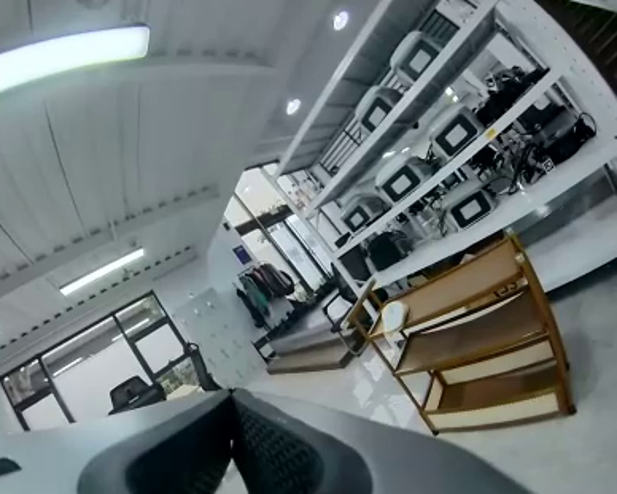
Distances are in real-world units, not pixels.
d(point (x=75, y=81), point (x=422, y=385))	2.9 meters
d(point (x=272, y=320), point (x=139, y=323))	2.6 meters
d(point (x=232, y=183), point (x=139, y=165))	1.4 meters
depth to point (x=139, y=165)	2.0 meters
